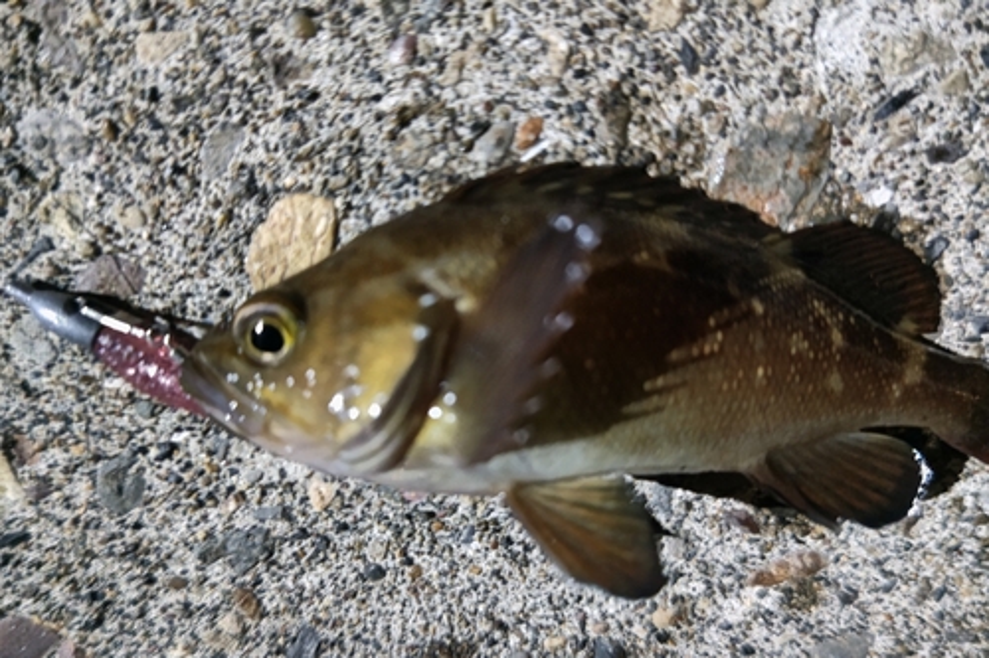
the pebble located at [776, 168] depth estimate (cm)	20.0
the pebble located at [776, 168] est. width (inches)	0.8
